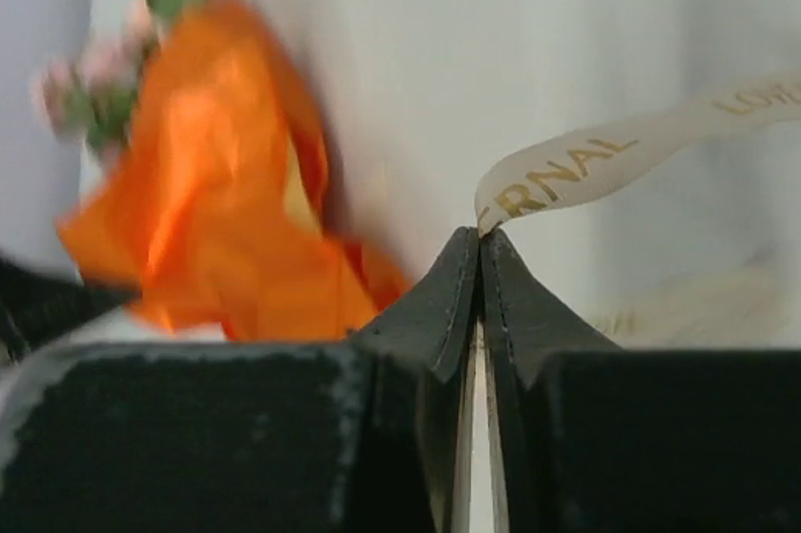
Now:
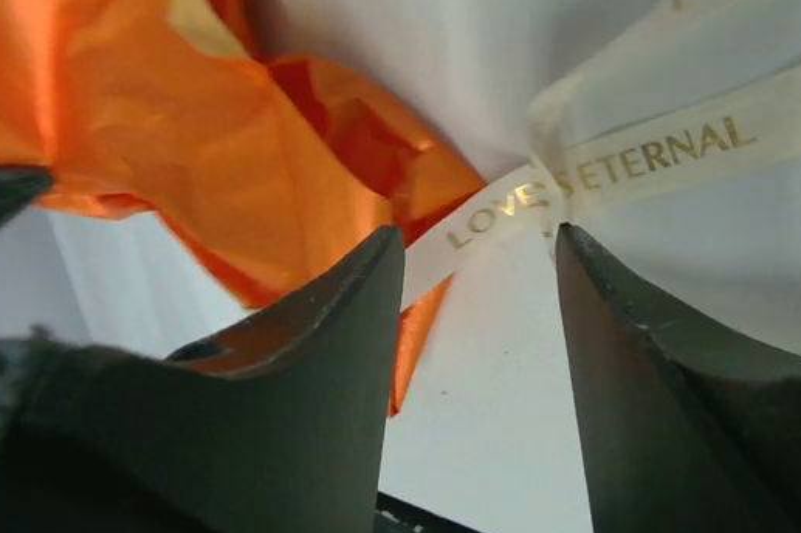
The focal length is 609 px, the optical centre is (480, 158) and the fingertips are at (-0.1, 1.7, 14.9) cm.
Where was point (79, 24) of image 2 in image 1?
[208, 196]
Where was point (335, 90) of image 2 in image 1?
[375, 268]
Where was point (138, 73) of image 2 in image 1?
[240, 235]
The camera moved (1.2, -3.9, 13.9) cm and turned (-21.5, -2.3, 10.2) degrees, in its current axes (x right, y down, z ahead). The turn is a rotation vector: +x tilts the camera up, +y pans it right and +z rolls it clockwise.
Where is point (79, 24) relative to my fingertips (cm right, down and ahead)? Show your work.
Match in image 1: (208, 196)
Lens distortion: small
Without the rotation = (208, 196) rotated by (21.5, 2.3, -10.2) degrees = (219, 11)
Disparity in x = 219 − 79 = 140 px
Pixels from centre = 219 − 480 = -261 px
Depth = (focal length × move right − pixels from centre × move ahead) / disparity = (609 × 1.2 − (-261) × 13.9) / 140 = (730.8 − (-3627.9)) / 140 = 4358.7 / 140 = 31.1 cm
Right of the camera = (x − centre x) × depth / focal length = (79 − 480) × 31.1 / 609 = -20.5 cm
Down from the camera = (y − centre y) × depth / focal length = (24 − 158) × 31.1 / 609 = -6.8 cm
From the fingertips = (right, down, depth) − fingertips = (-20.5, -6.8, 31.1) − (-0.1, 1.7, 14.9) = (-20.4, -8.5, 16.2) cm
Between the fingers? no
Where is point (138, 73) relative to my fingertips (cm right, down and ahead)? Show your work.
Match in image 1: (240, 235)
Lens distortion: small
Without the rotation = (240, 235) rotated by (21.5, 2.3, -10.2) degrees = (262, 45)
Disparity in x = 262 − 138 = 124 px
Pixels from centre = 262 − 480 = -218 px
Depth = (focal length × move right − pixels from centre × move ahead) / disparity = (609 × 1.2 − (-218) × 13.9) / 124 = (730.8 − (-3030.2)) / 124 = 3761 / 124 = 30.3 cm
Right of the camera = (x − centre x) × depth / focal length = (138 − 480) × 30.3 / 609 = -17.0 cm
Down from the camera = (y − centre y) × depth / focal length = (73 − 158) × 30.3 / 609 = -4.2 cm
From the fingertips = (right, down, depth) − fingertips = (-17.0, -4.2, 30.3) − (-0.1, 1.7, 14.9) = (-16.9, -5.9, 15.4) cm
Between the fingers? no
